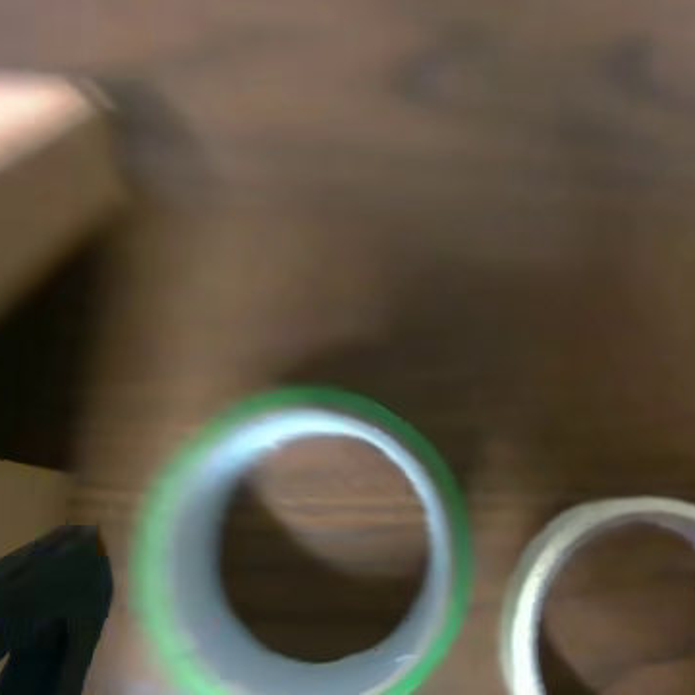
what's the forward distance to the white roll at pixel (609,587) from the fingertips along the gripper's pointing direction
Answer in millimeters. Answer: 86 millimeters
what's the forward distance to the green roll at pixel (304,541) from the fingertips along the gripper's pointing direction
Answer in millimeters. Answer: 93 millimeters
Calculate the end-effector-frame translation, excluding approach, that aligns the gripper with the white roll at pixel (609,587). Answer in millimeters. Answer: 70 millimeters right, 90 millimeters down
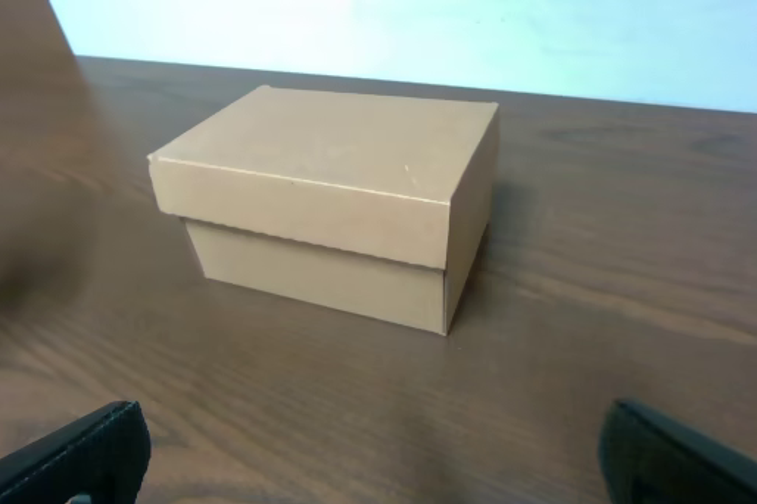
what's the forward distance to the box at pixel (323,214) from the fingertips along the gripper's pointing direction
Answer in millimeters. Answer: 183 millimeters
